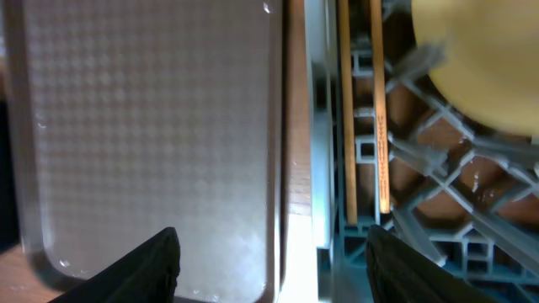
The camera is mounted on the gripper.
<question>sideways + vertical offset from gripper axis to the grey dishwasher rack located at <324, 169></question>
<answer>2.7 centimeters to the right, 0.8 centimeters up.</answer>
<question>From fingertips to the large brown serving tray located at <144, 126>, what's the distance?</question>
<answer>21.3 centimeters.</answer>
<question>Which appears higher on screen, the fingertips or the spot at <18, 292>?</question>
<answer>The fingertips.</answer>
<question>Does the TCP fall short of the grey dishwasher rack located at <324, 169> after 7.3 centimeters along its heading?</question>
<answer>No.</answer>
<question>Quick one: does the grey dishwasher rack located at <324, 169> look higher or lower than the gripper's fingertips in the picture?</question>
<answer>Higher.</answer>
